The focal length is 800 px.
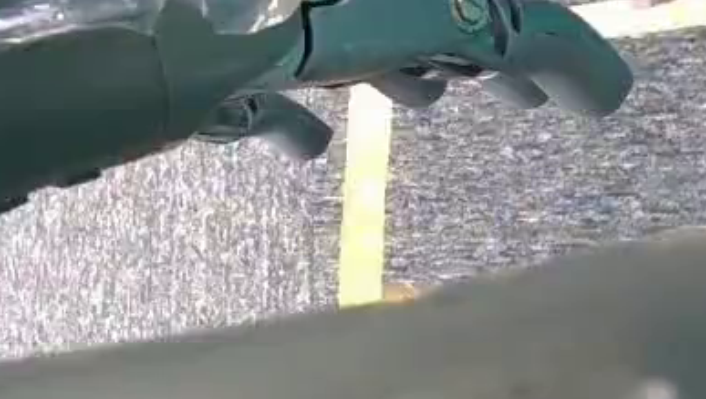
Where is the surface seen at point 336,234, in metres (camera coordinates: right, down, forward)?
(-0.010, 0.026, 0.575)

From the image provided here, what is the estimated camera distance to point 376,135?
572mm

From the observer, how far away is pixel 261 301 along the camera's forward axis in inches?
23.39

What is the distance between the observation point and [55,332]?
0.679 metres

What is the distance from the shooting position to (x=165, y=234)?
641 mm

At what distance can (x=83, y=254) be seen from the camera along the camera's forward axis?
676mm

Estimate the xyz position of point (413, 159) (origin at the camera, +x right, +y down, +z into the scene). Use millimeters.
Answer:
(43, -27, 556)

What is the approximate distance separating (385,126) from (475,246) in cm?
10.9

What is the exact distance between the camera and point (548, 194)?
1.676 ft

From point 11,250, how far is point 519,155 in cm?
45.1

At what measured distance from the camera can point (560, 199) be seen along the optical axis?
50.7cm

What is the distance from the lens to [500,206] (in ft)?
1.719

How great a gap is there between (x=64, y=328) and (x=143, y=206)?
0.415ft

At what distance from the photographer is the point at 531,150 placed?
52.0 centimetres

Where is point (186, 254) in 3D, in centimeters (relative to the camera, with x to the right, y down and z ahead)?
(-12.7, 4.4, 62.9)
